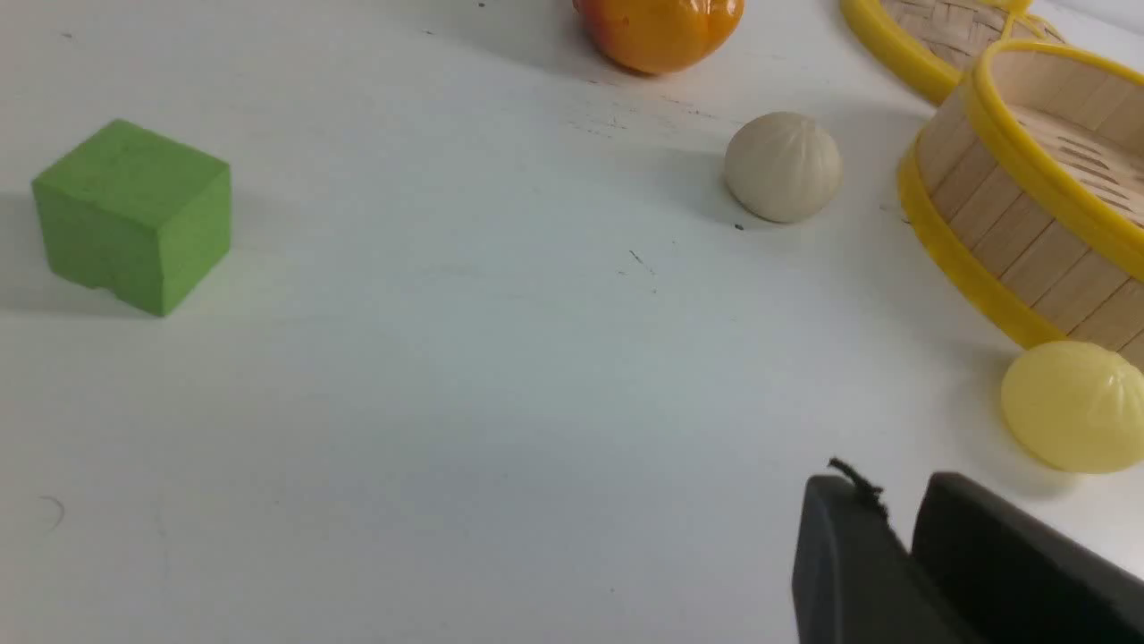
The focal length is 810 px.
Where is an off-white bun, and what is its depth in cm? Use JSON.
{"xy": [784, 167], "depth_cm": 33.9}
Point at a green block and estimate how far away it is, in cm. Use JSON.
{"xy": [134, 216], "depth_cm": 20.6}
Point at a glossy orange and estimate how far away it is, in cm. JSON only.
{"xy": [659, 31], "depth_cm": 37.6}
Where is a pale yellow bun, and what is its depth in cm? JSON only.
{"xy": [1072, 406], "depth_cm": 28.9}
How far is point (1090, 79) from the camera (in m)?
0.465
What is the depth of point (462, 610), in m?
0.199
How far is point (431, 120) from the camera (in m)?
0.332
